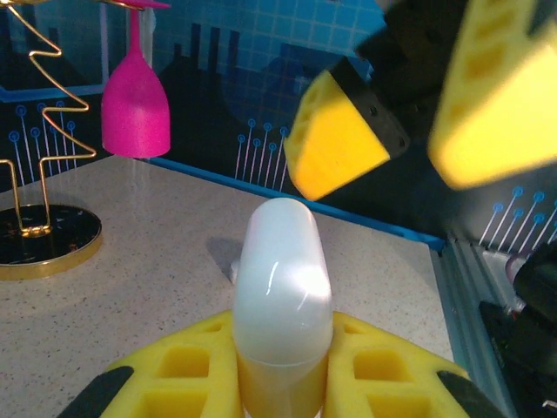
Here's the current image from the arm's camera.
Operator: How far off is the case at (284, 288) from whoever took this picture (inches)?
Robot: Depth: 2.6 inches.
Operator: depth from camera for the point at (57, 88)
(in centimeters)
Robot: Close to 59.1 centimeters.
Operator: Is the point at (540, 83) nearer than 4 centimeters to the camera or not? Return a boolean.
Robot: False
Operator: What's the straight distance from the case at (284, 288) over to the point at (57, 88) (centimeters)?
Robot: Around 69.4 centimeters.
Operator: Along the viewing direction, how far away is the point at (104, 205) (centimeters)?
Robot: Approximately 56.7 centimeters.
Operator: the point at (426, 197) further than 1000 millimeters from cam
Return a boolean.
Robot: False
